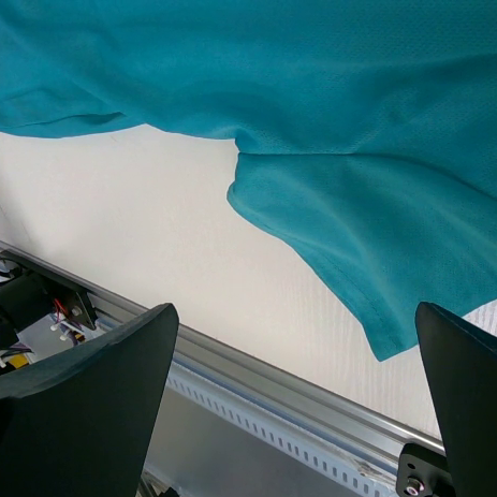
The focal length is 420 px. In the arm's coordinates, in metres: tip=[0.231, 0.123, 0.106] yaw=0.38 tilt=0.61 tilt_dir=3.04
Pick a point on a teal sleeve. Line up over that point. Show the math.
Teal sleeve: pixel (383, 108)
Spot straight below the gripper: (386, 214)
Gap right in the image ≈ -0.009 m
Gap up in the image ≈ 0.049 m
Image right, in the arm's axes = (cos(yaw), sin(yaw)) = (cos(0.38), sin(0.38)) = (0.929, 0.371)
Image up, in the arm's axes = (-sin(yaw), cos(yaw)) = (-0.371, 0.929)
Move = gap right × image right + gap up × image up = -0.009 × (0.929, 0.371) + 0.049 × (-0.371, 0.929) = (-0.027, 0.042) m
Target = tip + move = (0.231, 0.123) + (-0.027, 0.042) = (0.204, 0.165) m
Length of the move = √((-0.027)² + 0.042²) = 0.050 m
Lined up already (within 0.02 m)? 0.050 ≥ 0.02, so no
